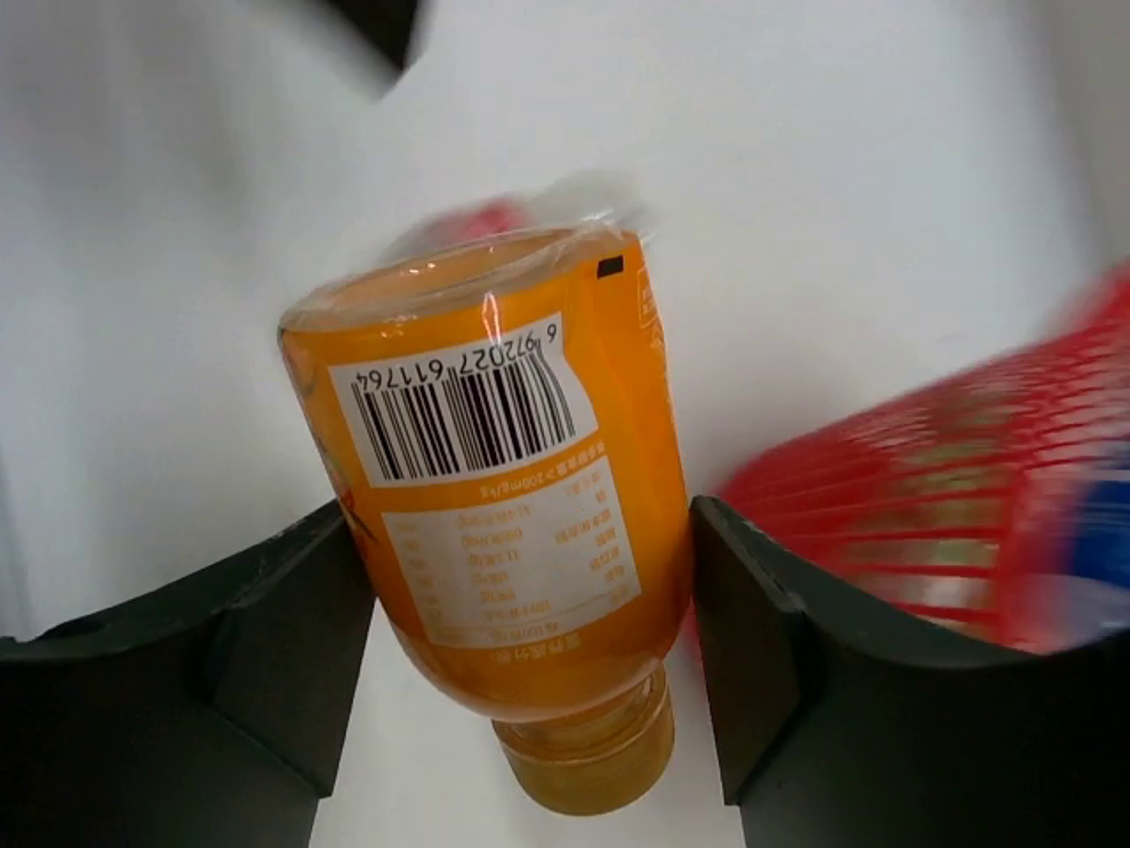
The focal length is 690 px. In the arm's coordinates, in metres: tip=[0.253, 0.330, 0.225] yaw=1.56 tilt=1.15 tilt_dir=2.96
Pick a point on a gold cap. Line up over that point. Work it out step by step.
Gold cap: at (587, 764)
Spot straight below the gripper: (536, 511)
Error right in the image ≈ 0.008 m
Error up in the image ≈ -0.049 m
Image right, in the arm's axes = (cos(yaw), sin(yaw)) = (cos(1.56), sin(1.56)) = (0.011, 1.000)
Image up, in the arm's axes = (-sin(yaw), cos(yaw)) = (-1.000, 0.011)
Move = error right × image right + error up × image up = 0.008 × (0.011, 1.000) + (-0.049) × (-1.000, 0.011) = (0.049, 0.007) m
Target = tip + move = (0.253, 0.330) + (0.049, 0.007) = (0.302, 0.337) m
Length of the move = √(0.049² + 0.007²) = 0.049 m
Lined up to begin with (within 0.02 m)? 0.049 ≥ 0.02, so no
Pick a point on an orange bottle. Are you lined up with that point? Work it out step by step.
Orange bottle: at (481, 384)
Spot straight below the gripper: (536, 511)
Error right in the image ≈ -0.027 m
Error up in the image ≈ 0.009 m
Image right, in the arm's axes = (cos(yaw), sin(yaw)) = (cos(1.56), sin(1.56)) = (0.011, 1.000)
Image up, in the arm's axes = (-sin(yaw), cos(yaw)) = (-1.000, 0.011)
Move = error right × image right + error up × image up = -0.027 × (0.011, 1.000) + 0.009 × (-1.000, 0.011) = (-0.009, -0.027) m
Target = tip + move = (0.253, 0.330) + (-0.009, -0.027) = (0.244, 0.303) m
Length of the move = √((-0.009)² + (-0.027)²) = 0.028 m
Lined up (within 0.02 m)? 0.028 ≥ 0.02, so no
